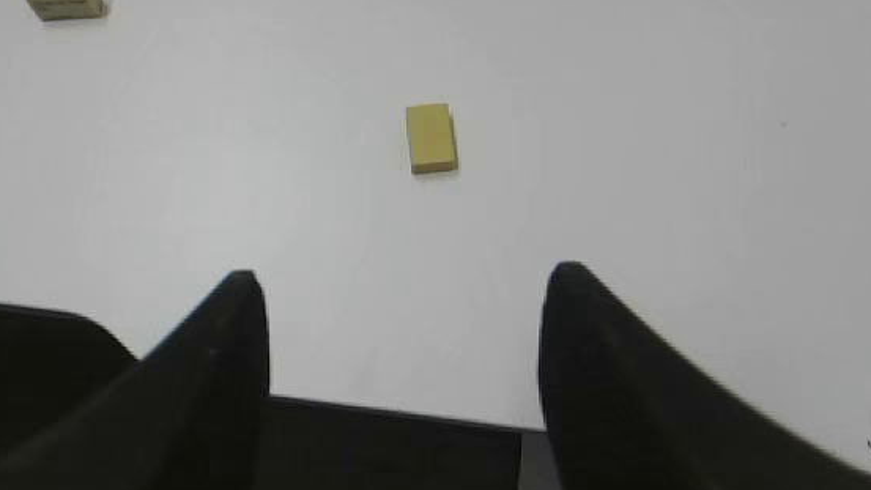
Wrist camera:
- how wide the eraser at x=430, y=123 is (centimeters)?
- Roughly 2.2 centimeters.
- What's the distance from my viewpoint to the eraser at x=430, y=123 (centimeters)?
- Estimated at 37.2 centimeters.
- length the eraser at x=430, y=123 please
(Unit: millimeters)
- 33 millimeters.
